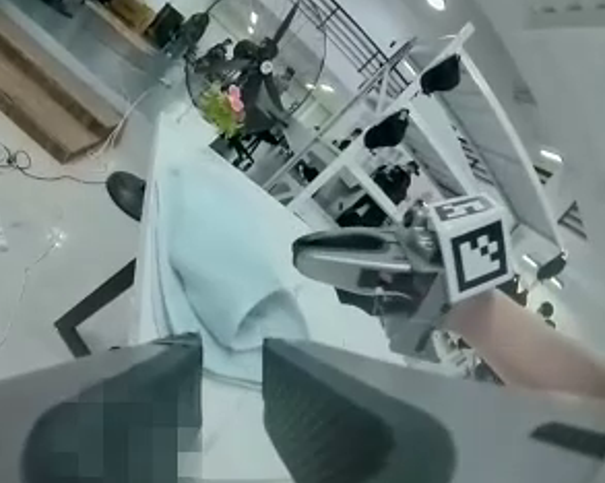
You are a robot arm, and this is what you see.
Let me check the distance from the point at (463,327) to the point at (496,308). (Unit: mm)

36 millimetres

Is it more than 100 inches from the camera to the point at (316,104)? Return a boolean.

true

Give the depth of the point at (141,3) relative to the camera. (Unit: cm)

384.9 centimetres

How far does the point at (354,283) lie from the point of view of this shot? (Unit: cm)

28.8 centimetres

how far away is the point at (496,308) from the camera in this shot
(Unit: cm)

29.9 centimetres

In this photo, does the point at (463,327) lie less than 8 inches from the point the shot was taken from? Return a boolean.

false

